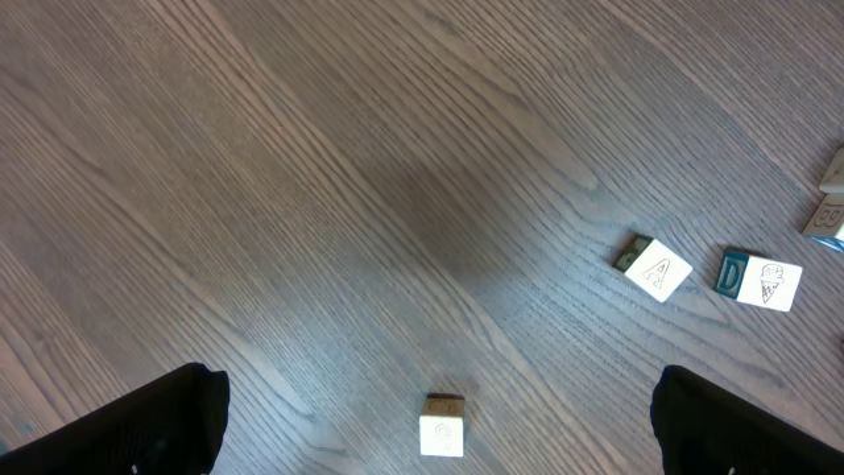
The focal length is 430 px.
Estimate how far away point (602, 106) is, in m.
0.297
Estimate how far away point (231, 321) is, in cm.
35.5
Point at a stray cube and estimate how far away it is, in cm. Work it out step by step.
Pixel: (652, 265)
Opposite edges: (638, 286), (667, 248)
Size in pixels = sqrt((667 - 638)^2 + (286 - 248)^2) = 48 px
Real size ≈ 3.0 cm
Depth = focal length * real size / size in pixels = 430 * 3.0 / 48 = 26.9 cm
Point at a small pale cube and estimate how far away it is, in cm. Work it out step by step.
Pixel: (441, 420)
Opposite edges: (420, 427), (463, 427)
Size in pixels = 463 - 420 = 43 px
Real size ≈ 3.1 cm
Depth = focal length * real size / size in pixels = 430 * 3.1 / 43 = 31.0 cm
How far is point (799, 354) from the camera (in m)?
0.291
